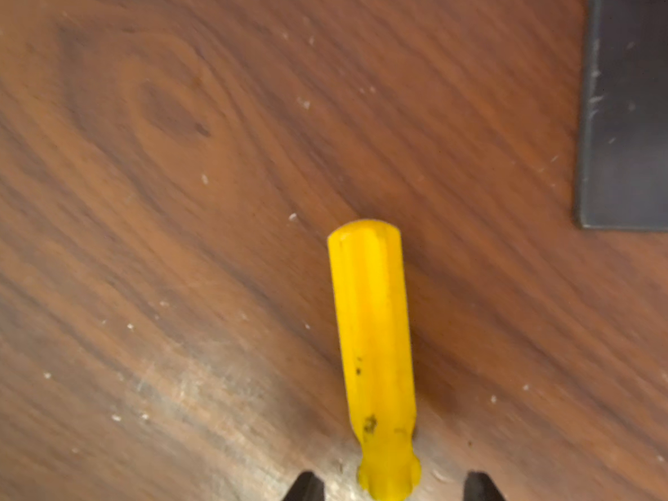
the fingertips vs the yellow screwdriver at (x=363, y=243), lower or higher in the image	lower
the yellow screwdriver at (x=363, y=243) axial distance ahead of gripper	1.9 centimeters
